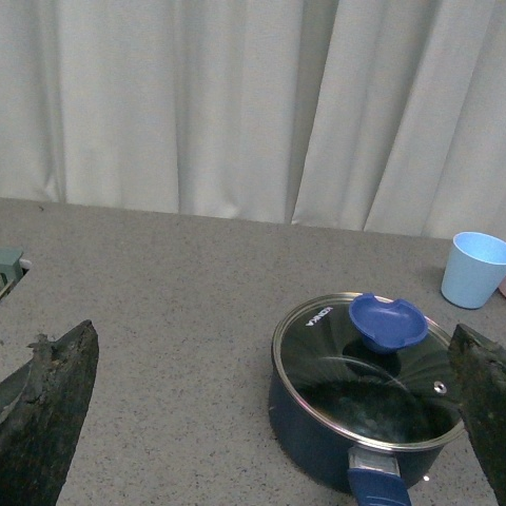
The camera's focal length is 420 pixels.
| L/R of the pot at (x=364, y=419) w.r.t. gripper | right |
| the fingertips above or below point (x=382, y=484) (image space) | above |
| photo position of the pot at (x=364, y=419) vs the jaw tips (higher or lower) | lower |
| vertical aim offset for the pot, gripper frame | down by 196 mm |
